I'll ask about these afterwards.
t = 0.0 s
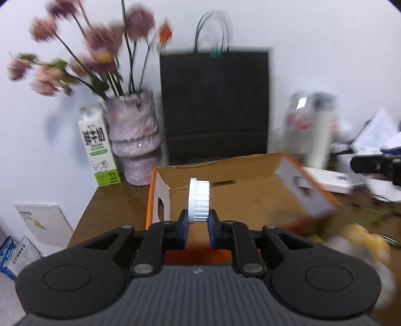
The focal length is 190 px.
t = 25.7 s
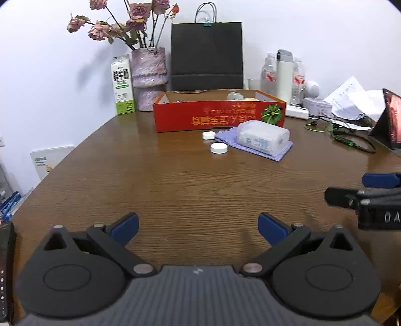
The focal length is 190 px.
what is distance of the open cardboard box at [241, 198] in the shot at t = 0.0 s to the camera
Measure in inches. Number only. 16.3
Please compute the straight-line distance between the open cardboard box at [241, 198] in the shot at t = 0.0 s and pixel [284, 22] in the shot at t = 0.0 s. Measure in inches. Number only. 20.0
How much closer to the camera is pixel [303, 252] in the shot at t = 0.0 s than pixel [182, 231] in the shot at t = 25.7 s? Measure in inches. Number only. 4.8
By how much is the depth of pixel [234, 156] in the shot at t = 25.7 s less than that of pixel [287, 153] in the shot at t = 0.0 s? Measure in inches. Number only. 4.8
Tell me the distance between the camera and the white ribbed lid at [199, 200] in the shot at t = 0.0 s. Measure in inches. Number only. 5.2
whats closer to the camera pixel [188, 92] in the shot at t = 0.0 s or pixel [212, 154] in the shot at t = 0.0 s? pixel [188, 92] in the shot at t = 0.0 s
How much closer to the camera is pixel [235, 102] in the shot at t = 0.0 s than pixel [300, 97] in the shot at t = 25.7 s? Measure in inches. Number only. 11.4
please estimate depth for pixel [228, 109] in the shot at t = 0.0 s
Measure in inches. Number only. 16.1
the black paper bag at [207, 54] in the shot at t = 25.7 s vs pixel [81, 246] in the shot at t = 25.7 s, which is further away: black paper bag at [207, 54] in the shot at t = 25.7 s
